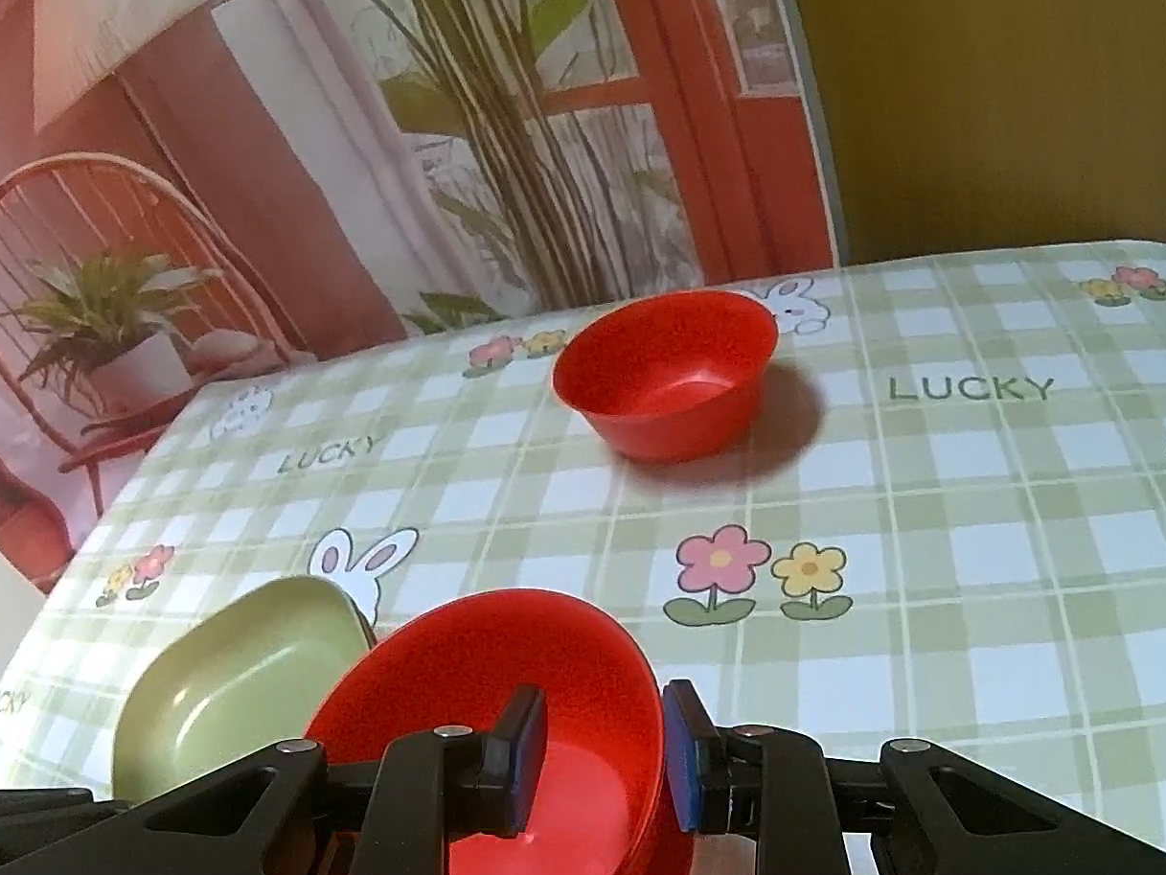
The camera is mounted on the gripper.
need width of the red bowl at (x=668, y=373)
Give it in centimetres. Digits only. -> 10.9
Can you tell me whether the green checked cloth at (x=1035, y=512) or the red bowl at (x=668, y=373) is closer to the camera? -> green checked cloth
